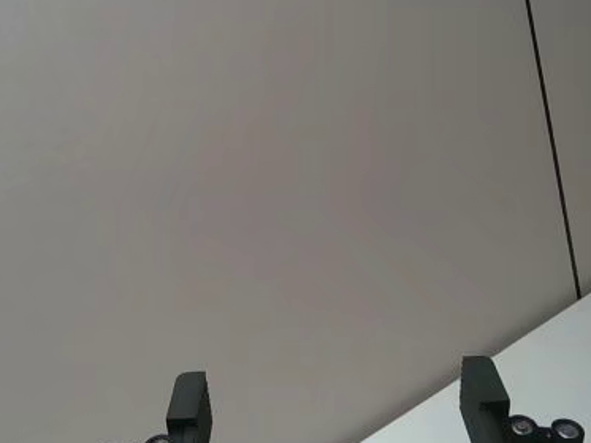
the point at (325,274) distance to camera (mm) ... 409
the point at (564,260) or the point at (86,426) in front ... point at (86,426)
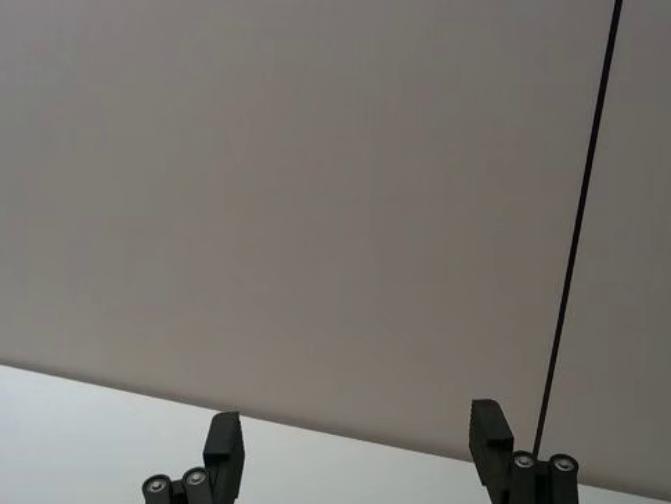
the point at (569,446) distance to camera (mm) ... 412
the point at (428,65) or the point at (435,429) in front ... point at (428,65)
